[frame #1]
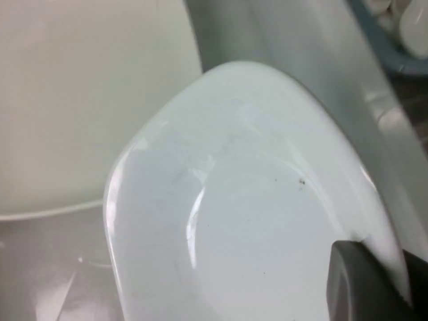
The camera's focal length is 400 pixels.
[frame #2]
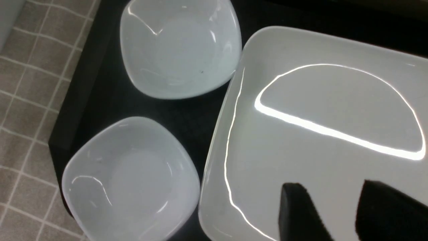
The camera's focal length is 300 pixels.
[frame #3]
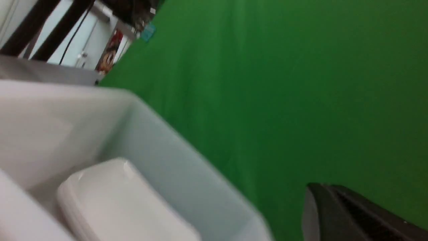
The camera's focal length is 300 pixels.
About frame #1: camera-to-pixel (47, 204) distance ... 35 cm.
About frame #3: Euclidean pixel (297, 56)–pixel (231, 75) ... 12 cm.
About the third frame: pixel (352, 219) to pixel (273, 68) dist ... 44 cm.
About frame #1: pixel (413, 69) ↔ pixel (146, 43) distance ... 23 cm.
